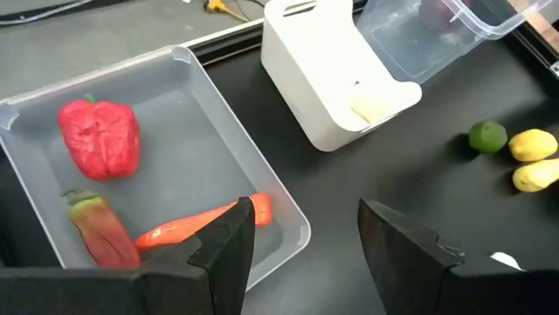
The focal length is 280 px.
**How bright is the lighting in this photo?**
Bright, with some washed-out highlights

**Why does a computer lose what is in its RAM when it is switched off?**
Ordinary RAM needs constant power to keep its data.

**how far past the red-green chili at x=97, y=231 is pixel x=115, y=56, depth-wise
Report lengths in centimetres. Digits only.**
107.1

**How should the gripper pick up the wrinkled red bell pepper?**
Close the fingers gently around its sides and lift it straight up so it clears the tray's rim.

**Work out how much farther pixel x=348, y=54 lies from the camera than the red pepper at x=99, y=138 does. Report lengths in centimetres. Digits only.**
14.4

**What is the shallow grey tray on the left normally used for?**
Holding or carrying items

